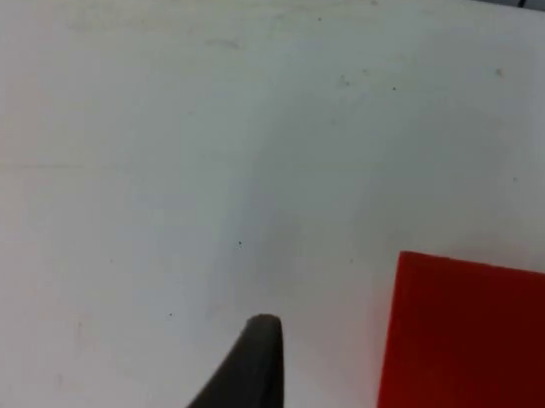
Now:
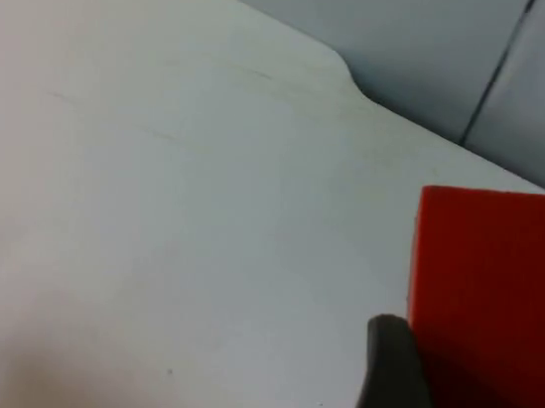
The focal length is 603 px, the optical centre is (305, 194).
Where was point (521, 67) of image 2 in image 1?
out of view
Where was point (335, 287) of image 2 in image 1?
[349, 391]
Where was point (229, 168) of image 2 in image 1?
[74, 198]
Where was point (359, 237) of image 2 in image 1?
[370, 265]
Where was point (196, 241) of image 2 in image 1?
[35, 373]
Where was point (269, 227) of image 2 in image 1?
[180, 298]
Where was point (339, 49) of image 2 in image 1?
out of view
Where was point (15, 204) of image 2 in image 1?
out of view
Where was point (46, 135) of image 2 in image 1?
out of view
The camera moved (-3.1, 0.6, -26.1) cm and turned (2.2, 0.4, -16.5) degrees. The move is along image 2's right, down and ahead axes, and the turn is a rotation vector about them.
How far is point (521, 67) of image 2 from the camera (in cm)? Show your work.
In image 1: out of view, so can't triangulate
Estimated depth ≈ 45.8 cm
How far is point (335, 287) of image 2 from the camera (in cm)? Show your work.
In image 1: (349, 391)
Lens distortion: small
Corrected for the turn = (349, 391) rotated by (-2.2, -0.4, 16.5) degrees = (284, 420)
Shift in y = 420 - 287 = 133 px
Pixels from centre = 420 - 194 = 226 px
Depth = (focal length * move down - pixels from centre * move ahead) / shift = (603 * 0.6 - 226 * (-26.1)) / 133 = (361.8 - (-5898.6)) / 133 = 6260.4 / 133 = 47.1 cm
